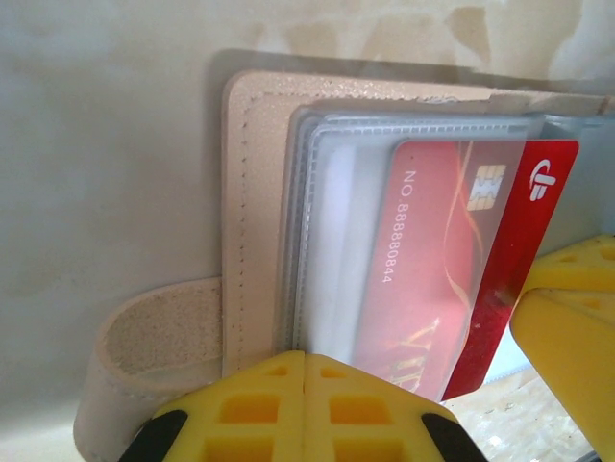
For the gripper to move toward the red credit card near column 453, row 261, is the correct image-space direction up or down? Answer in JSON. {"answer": "up"}
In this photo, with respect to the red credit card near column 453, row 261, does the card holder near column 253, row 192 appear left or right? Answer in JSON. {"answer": "left"}
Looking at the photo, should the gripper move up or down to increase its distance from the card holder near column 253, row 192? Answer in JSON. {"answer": "down"}
